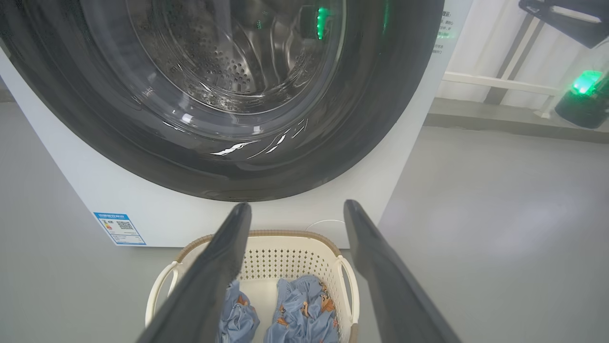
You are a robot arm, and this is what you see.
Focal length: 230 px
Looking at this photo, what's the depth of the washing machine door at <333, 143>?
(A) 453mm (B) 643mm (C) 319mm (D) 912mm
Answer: C
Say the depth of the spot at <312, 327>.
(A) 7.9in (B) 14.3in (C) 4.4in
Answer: B
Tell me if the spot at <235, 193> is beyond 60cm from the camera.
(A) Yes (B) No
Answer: B
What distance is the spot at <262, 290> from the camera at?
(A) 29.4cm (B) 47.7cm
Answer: B
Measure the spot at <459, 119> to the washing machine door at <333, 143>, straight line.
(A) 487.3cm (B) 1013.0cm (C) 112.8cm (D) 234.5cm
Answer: C
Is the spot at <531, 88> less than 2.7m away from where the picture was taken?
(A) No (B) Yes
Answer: B
